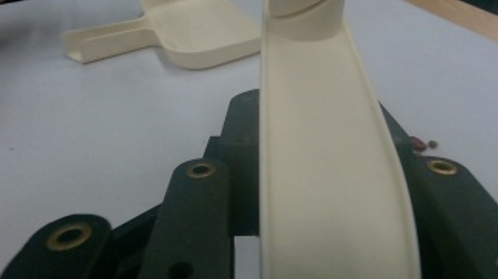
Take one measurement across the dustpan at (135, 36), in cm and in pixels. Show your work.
True size ≈ 18.6 cm
Edge pixels: (64, 49), (248, 17)
Apparent size = √((248 − 64)² + (49 − 17)²) = 187 px
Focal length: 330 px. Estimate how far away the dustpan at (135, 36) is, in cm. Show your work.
Distance from the camera = focal length × true size / apparent size = 330 × 18.6 / 187 = 32.8 cm
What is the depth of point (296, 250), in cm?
6.1
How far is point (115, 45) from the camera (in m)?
0.313
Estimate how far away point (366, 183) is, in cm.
7.0
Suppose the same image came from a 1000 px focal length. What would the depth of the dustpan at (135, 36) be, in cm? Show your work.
Distance from the camera = focal length × true size / apparent size = 1000 × 18.6 / 187 = 99.5 cm
